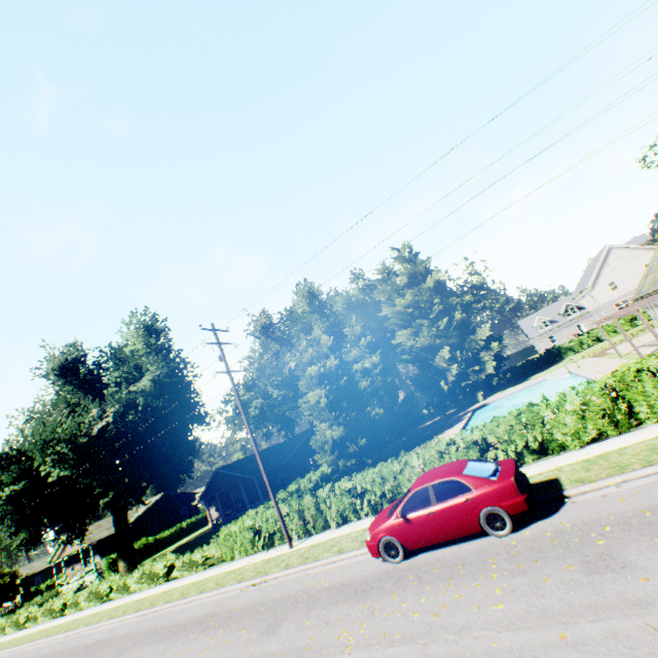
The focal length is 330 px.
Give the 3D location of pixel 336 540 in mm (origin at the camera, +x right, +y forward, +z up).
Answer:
(308, 13156, -8449)

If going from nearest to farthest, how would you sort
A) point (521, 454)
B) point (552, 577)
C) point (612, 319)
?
point (552, 577), point (521, 454), point (612, 319)

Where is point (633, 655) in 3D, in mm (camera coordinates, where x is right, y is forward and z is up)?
(3679, 3971, -3940)

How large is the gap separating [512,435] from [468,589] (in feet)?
21.9

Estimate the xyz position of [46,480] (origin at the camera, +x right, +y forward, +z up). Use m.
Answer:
(-24.89, 29.02, -13.37)

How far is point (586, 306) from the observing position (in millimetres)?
59188

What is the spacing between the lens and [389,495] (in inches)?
577

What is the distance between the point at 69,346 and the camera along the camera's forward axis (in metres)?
33.4

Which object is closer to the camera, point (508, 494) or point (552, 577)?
point (552, 577)

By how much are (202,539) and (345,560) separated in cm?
3070

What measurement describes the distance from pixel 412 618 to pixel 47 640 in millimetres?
27257

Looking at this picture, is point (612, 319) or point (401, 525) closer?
point (401, 525)

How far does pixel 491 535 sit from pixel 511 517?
0.64 m

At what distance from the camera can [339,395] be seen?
3200 centimetres

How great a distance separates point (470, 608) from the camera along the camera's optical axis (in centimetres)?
605

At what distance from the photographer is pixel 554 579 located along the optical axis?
579 cm

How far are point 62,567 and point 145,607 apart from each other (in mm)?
84894

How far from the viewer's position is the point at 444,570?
7688 mm

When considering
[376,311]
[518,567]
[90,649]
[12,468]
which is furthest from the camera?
[376,311]

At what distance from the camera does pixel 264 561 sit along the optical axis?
586 inches

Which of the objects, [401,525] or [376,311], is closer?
[401,525]

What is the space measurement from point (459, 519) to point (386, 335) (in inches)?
2730

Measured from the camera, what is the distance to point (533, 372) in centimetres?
4659
